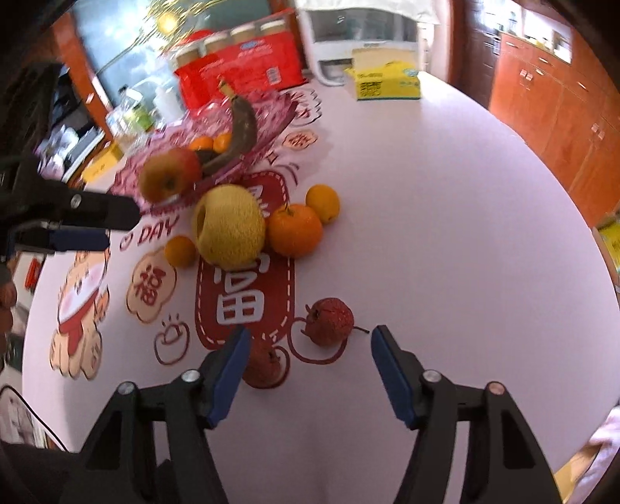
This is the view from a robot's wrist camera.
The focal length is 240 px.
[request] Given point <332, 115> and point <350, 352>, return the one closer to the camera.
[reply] Of the two, point <332, 115> and point <350, 352>, the one nearest the camera is point <350, 352>.
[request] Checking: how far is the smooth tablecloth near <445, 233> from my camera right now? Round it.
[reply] From the lens, the smooth tablecloth near <445, 233> is about 8 inches away.
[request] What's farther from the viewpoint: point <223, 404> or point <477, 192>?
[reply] Of point <223, 404> and point <477, 192>, the one sitting further away is point <477, 192>.
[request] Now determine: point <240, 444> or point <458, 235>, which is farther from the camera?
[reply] Ranking point <240, 444> and point <458, 235> by depth, the farther comes out as point <458, 235>.
